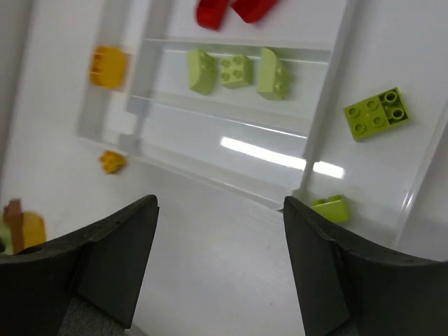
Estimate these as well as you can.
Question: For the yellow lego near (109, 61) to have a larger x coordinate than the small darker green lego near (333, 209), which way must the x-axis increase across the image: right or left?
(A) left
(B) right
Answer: (A) left

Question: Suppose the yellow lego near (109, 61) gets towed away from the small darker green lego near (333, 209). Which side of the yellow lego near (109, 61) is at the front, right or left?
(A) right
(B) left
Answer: (B) left

